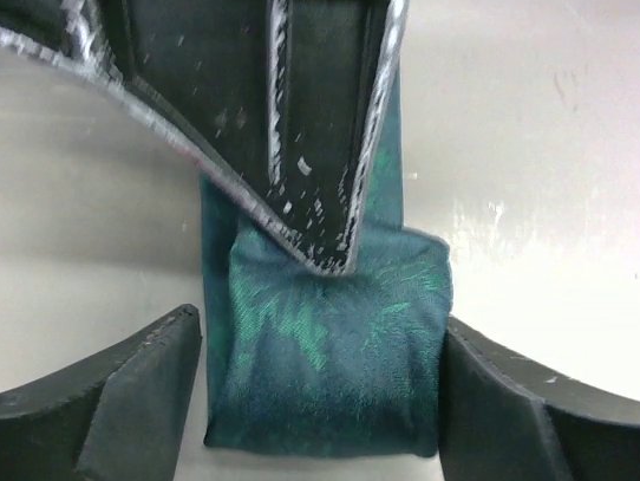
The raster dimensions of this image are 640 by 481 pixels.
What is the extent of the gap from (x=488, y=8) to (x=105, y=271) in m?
0.189

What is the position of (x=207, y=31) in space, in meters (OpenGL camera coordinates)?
(-0.024, 0.044, -0.098)

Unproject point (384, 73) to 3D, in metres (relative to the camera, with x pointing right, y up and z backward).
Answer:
(0.014, 0.036, -0.103)

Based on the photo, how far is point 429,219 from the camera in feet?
0.582

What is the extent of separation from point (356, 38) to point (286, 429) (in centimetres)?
9.8

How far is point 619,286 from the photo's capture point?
0.580 ft

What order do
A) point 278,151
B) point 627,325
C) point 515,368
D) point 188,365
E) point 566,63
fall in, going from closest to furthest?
point 515,368 < point 278,151 < point 188,365 < point 627,325 < point 566,63

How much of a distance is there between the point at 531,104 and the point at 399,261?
10.8 centimetres

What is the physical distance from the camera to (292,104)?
107 millimetres

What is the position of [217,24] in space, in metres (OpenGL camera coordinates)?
(-0.022, 0.045, -0.097)

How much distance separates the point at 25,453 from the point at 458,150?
0.557 feet

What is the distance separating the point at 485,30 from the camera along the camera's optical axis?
19.8 cm

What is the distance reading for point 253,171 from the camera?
0.114m

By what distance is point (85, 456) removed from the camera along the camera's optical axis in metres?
0.074

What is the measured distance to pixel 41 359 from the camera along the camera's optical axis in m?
0.156

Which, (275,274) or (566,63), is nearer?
(275,274)

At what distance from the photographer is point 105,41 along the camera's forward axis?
3.61 inches

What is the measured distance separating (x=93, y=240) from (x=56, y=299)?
2.5 centimetres

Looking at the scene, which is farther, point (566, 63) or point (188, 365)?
point (566, 63)

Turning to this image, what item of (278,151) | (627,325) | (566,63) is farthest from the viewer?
(566,63)

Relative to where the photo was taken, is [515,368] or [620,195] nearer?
[515,368]

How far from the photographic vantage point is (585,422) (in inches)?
2.34

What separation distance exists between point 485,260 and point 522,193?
32mm
